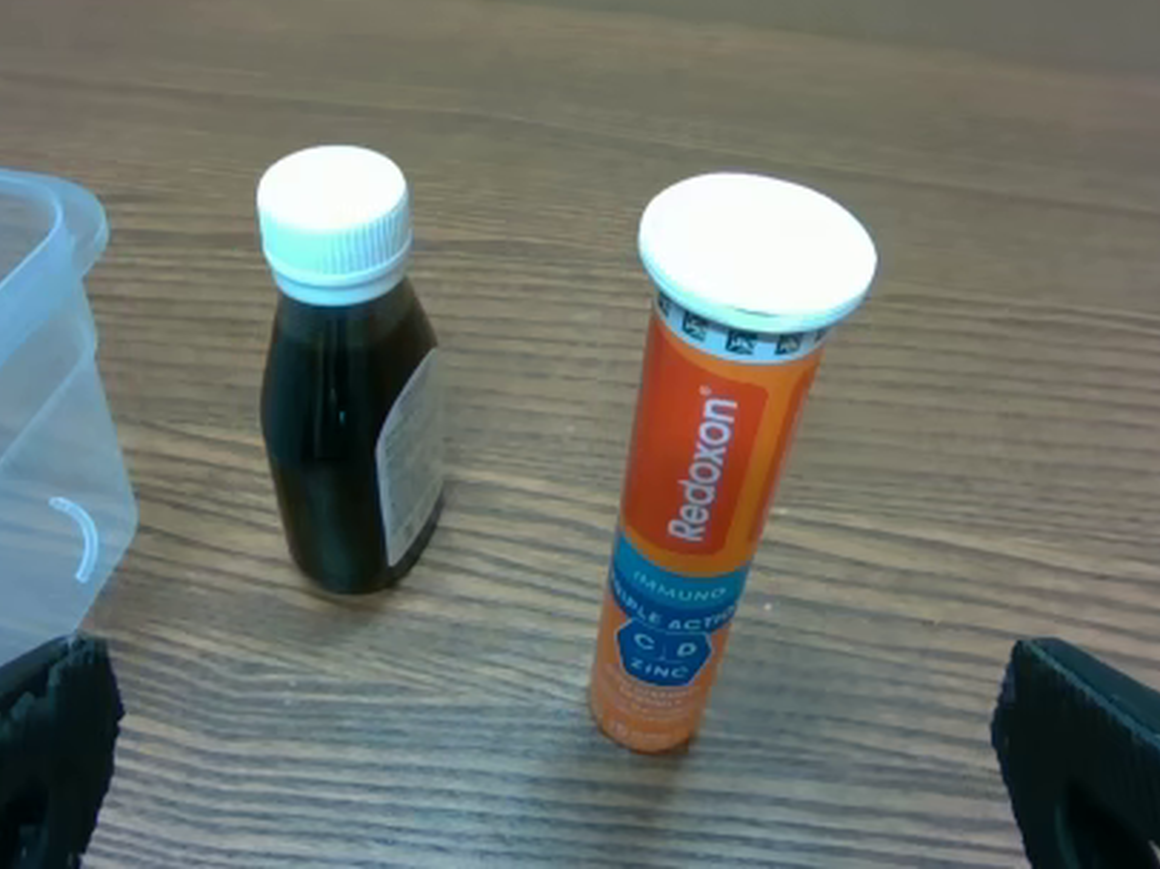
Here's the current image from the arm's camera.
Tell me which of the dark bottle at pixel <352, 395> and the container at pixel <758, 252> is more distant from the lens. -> The dark bottle is further.
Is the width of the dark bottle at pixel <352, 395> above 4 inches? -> no
